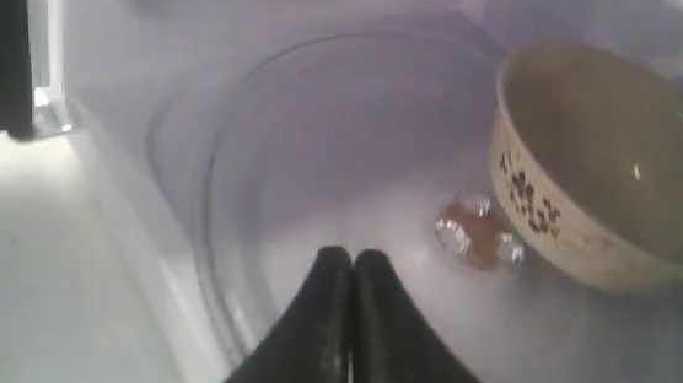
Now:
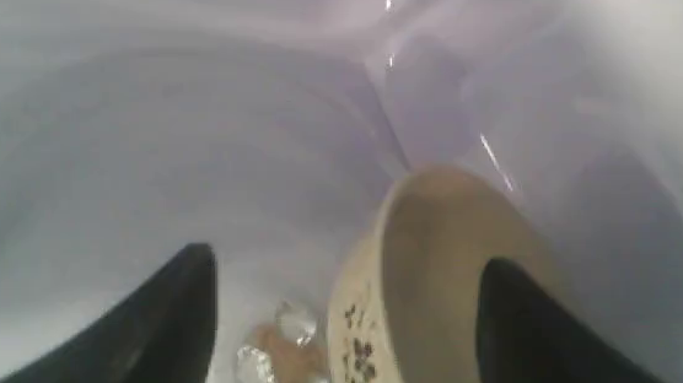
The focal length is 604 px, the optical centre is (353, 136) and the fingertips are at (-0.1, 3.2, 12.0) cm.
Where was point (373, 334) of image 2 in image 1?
[521, 162]
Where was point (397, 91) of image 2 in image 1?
[498, 17]
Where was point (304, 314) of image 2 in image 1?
[478, 195]
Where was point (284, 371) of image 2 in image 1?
[475, 231]
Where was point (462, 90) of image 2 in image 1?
out of view
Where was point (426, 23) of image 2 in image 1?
out of view
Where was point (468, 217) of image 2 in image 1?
[581, 81]
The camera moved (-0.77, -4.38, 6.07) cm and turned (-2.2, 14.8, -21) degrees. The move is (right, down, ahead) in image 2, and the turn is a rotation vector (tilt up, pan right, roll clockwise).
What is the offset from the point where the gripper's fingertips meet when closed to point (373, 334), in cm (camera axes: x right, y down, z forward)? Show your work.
In image 1: (521, 162)
Lens distortion: small
Without the rotation = (521, 162) rotated by (2.2, -14.8, 21) degrees = (349, 167)
Disparity in y = 167 - 334 = -167 px
Pixels from centre = 167 - 136 = 31 px
Depth = (focal length × move down - pixels from centre × move ahead) / disparity = (604 × (-4.38) - 31 × 6.07) / (-167) = (-2645.52 - 188.17) / (-167) = -2833.69 / (-167) = 17.0 cm
Right of the camera = (x - centre x) × depth / focal length = (373 - 353) × 17.0 / 604 = 0.6 cm
Down from the camera = (y - centre y) × depth / focal length = (334 - 136) × 17.0 / 604 = 5.6 cm
Offset = (right, down, depth) - fingertips = (0.6, 5.6, 17.0) - (-0.1, 3.2, 12.0) = (0.7, 2.4, 5.0) cm
Between the fingers? no
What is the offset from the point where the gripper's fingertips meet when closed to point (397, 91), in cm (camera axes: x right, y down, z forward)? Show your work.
In image 1: (498, 17)
Lens distortion: small
Without the rotation = (498, 17) rotated by (2.2, -14.8, 21) degrees = (379, 28)
Disparity in y = 28 - 91 = -63 px
Pixels from centre = 28 - 136 = -108 px
Depth = (focal length × move down - pixels from centre × move ahead) / disparity = (604 × (-4.38) - (-108) × 6.07) / (-63) = (-2645.52 - (-655.56)) / (-63) = -1989.96 / (-63) = 31.6 cm
Right of the camera = (x - centre x) × depth / focal length = (397 - 353) × 31.6 / 604 = 2.3 cm
Down from the camera = (y - centre y) × depth / focal length = (91 - 136) × 31.6 / 604 = -2.4 cm
Offset = (right, down, depth) - fingertips = (2.3, -2.4, 31.6) - (-0.1, 3.2, 12.0) = (2.4, -5.6, 19.6) cm
Between the fingers? no
